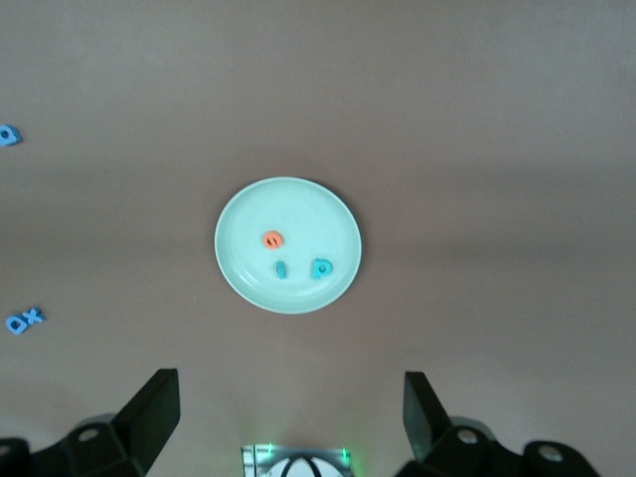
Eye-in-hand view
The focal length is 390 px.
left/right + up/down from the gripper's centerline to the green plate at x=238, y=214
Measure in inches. 3.8 left; 2.1 up
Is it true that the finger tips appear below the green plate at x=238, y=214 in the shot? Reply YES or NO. YES.
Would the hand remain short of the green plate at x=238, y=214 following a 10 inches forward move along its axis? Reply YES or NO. YES.
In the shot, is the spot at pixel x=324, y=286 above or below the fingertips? Above.
